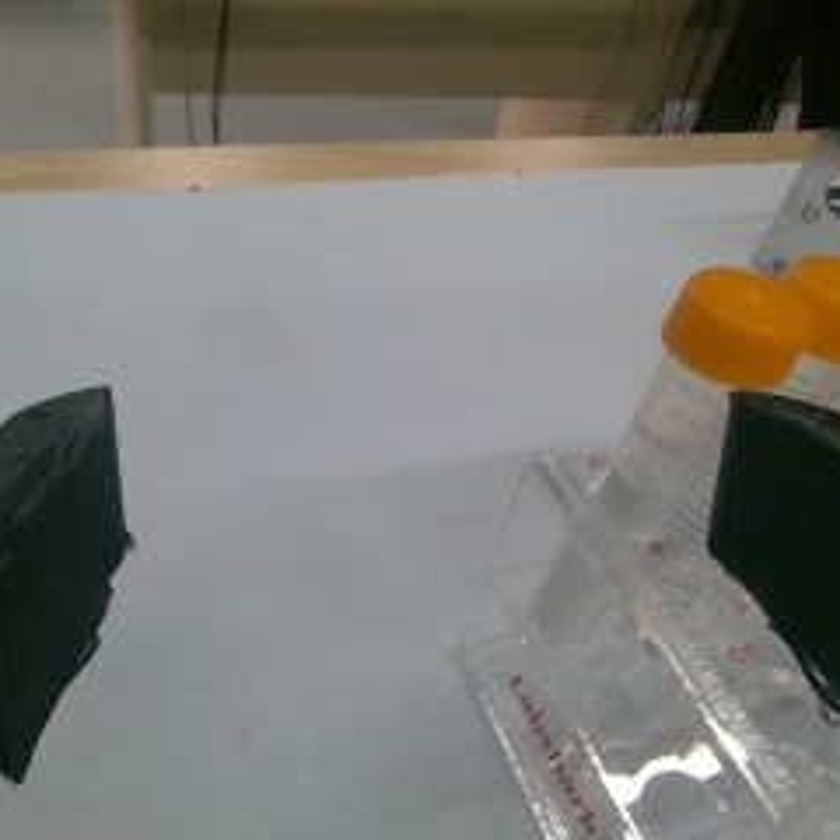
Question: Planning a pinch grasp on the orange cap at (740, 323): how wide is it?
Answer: The orange cap at (740, 323) measures 0.8 inches across.

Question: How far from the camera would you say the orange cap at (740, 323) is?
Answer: The camera's distance to the orange cap at (740, 323) comes out to 4.6 inches.

